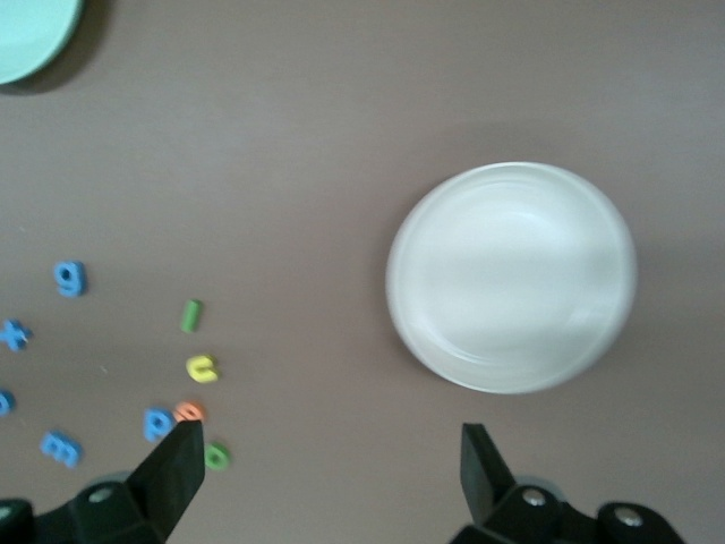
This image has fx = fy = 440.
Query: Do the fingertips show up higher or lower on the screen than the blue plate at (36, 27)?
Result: Lower
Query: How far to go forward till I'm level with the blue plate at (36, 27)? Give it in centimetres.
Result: About 24.1 cm
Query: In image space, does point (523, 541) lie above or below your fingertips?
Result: Below
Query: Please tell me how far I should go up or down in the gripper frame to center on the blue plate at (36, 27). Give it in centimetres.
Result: Up: 24.4 cm
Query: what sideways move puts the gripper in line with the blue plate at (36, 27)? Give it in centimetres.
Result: Left: 26.8 cm
